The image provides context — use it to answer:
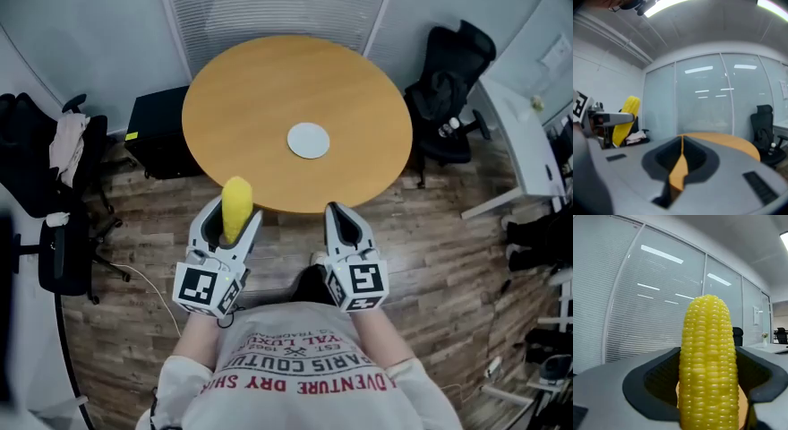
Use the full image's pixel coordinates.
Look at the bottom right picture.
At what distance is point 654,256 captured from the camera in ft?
3.532

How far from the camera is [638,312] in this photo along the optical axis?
1.060 metres

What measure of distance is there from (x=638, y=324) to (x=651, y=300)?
293 millimetres

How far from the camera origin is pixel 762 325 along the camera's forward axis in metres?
2.230

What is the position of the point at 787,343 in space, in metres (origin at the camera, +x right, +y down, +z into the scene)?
(3.368, 0.927, 2.056)

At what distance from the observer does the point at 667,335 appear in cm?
119.3

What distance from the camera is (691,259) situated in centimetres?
127.6

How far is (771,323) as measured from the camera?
258.5cm

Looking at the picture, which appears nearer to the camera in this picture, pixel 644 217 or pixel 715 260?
pixel 644 217

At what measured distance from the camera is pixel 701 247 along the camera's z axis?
133.7 cm

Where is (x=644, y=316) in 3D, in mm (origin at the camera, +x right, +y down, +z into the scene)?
(-394, -55, 1085)

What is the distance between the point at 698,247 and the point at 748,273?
1.631 m

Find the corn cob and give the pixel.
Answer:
[709,376]

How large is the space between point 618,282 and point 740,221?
8.963 ft

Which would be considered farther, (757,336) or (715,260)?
(757,336)

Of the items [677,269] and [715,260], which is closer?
[677,269]

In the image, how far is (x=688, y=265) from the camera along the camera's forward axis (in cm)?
126.5

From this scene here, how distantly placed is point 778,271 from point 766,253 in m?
1.130
